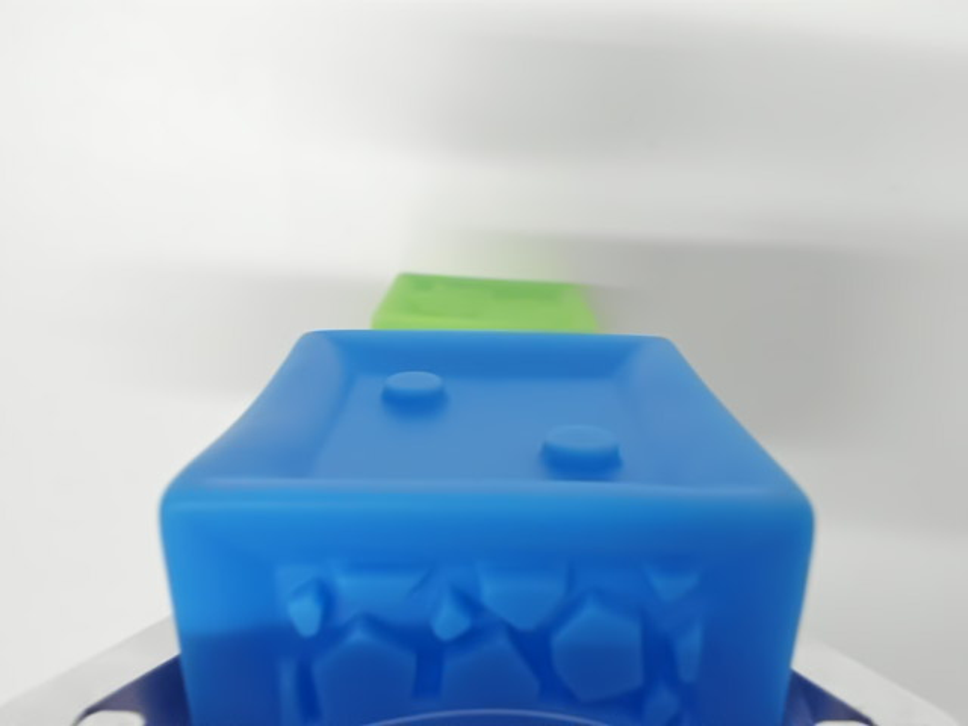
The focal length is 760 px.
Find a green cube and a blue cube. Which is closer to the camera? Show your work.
Green cube: at (421, 301), depth ≈ 20.4 cm
Blue cube: at (492, 528), depth ≈ 6.9 cm
Compare the depths: 6.9 < 20.4
Closer to the camera: blue cube
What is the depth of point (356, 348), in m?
0.104
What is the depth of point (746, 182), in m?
0.218
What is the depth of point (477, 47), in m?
0.208
